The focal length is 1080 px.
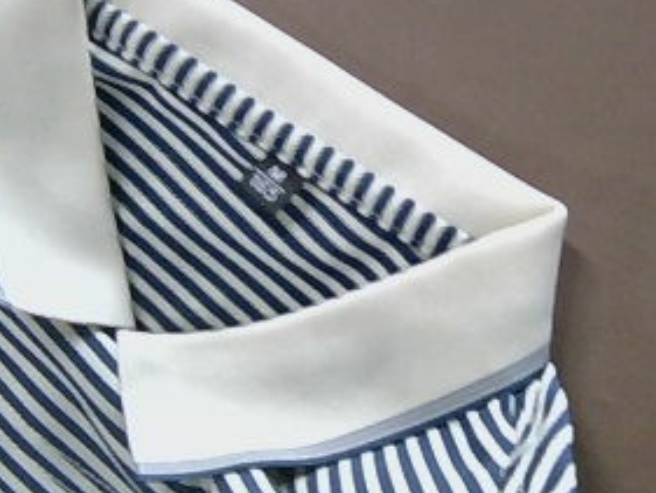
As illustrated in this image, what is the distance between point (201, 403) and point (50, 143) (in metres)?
0.085

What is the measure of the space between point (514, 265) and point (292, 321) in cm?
5.9

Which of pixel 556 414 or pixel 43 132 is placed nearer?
pixel 556 414

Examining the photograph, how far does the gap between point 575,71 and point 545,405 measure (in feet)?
0.308

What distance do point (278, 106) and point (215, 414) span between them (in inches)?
3.33

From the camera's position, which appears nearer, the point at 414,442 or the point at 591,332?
the point at 414,442

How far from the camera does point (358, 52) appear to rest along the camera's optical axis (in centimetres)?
30.7

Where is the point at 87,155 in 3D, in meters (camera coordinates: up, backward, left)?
(0.025, -0.302, 0.066)

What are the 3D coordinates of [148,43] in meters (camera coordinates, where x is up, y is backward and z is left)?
(0.056, -0.303, 0.049)

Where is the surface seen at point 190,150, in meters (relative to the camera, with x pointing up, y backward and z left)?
(0.026, -0.301, 0.038)

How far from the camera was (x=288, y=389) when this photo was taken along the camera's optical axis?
0.903ft

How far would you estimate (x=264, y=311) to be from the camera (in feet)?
0.967

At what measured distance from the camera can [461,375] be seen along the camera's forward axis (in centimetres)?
27.2

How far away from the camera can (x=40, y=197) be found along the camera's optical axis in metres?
0.301

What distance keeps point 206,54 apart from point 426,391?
0.110 metres

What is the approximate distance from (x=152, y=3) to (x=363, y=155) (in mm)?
73

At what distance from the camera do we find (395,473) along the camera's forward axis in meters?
0.265

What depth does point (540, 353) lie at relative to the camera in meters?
0.274

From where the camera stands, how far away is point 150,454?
10.92 inches

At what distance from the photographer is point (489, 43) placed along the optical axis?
302 mm
